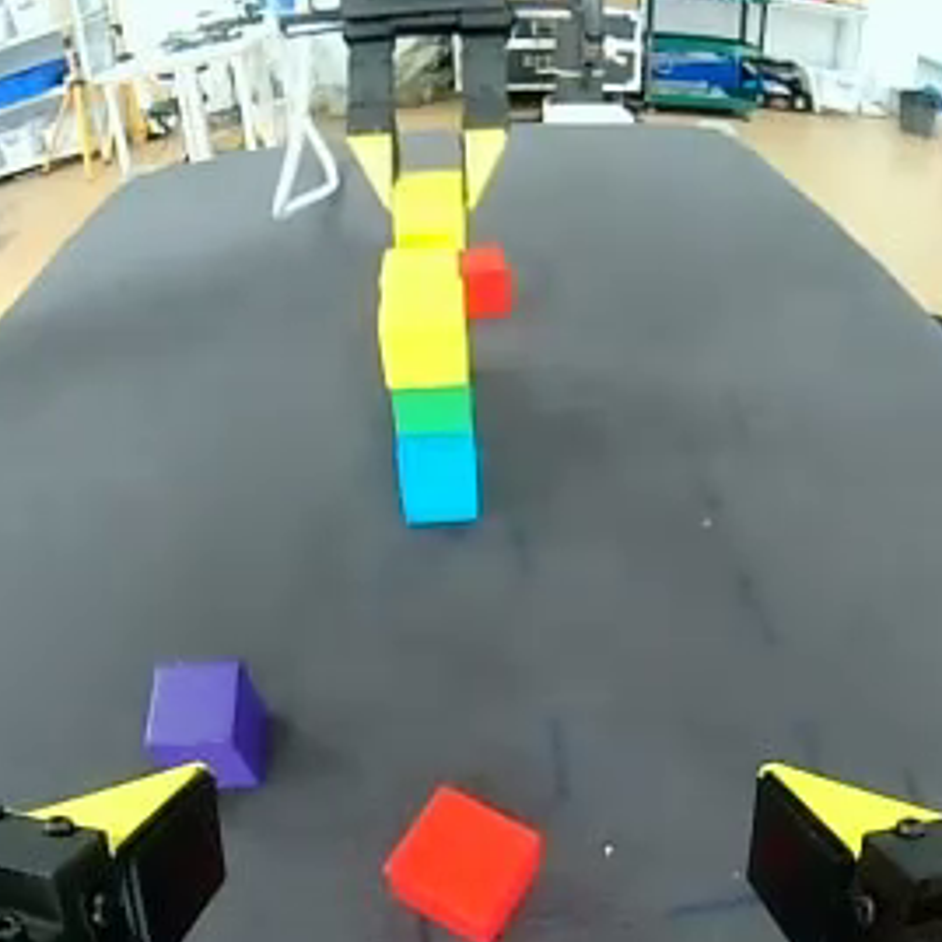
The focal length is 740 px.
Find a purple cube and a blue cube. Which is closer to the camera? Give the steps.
Purple cube: at (204, 716), depth ≈ 20.2 cm
Blue cube: at (439, 488), depth ≈ 29.1 cm
Depths: 20.2 < 29.1
Closer to the camera: purple cube
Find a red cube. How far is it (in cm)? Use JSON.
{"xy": [463, 866], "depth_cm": 17.2}
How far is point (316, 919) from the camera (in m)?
0.187
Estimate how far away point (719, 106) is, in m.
3.541
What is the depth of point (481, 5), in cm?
27.6
